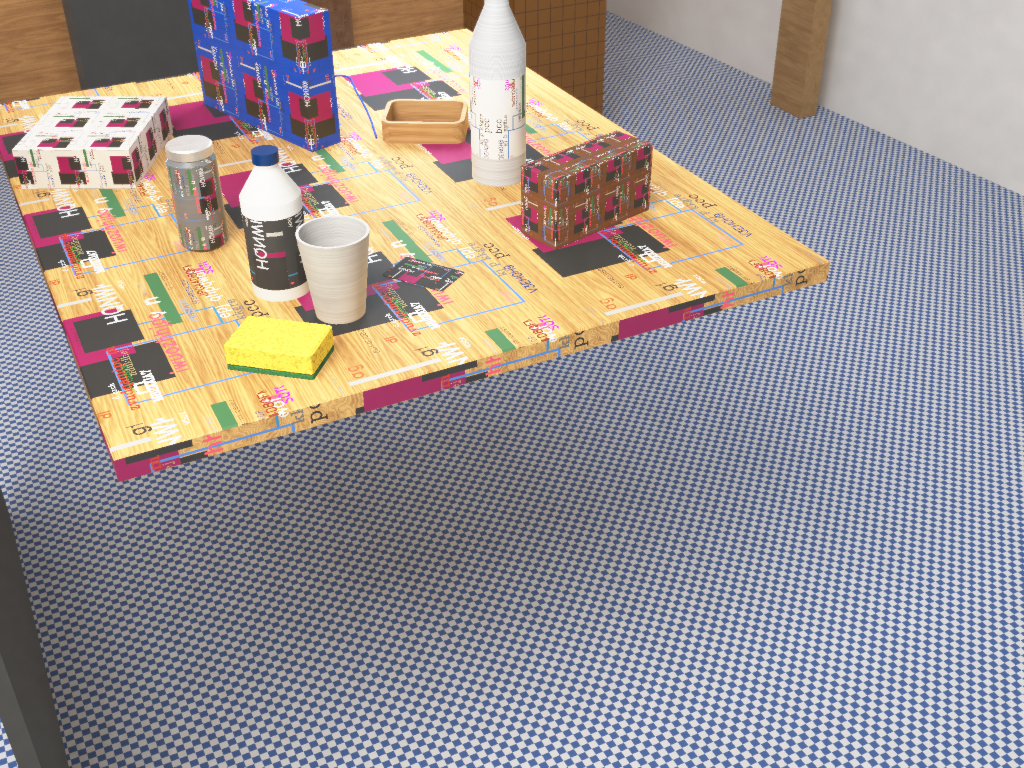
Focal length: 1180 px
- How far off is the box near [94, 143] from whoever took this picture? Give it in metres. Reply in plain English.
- The estimated depth of the box near [94, 143] from the camera is 1.61 m.
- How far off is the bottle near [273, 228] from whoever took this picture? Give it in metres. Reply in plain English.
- The estimated depth of the bottle near [273, 228] from the camera is 1.32 m.
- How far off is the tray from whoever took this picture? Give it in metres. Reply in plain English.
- The estimated depth of the tray from the camera is 1.82 m.
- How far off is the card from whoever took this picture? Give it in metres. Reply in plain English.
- The estimated depth of the card from the camera is 1.42 m.
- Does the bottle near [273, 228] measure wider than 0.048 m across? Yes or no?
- Yes.
